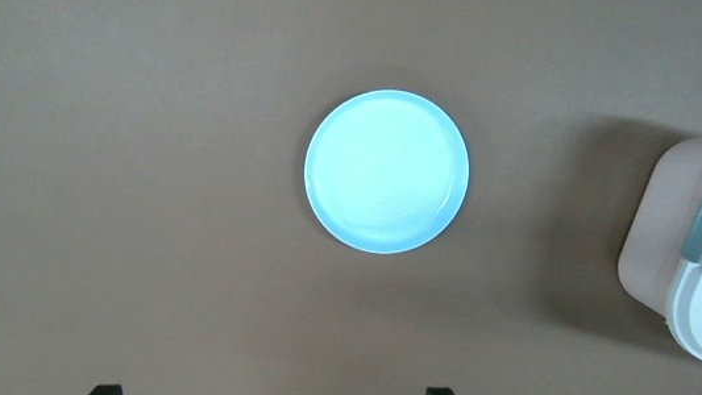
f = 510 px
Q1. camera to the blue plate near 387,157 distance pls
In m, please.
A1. 0.588 m

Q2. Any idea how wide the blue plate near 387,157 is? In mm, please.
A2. 185 mm

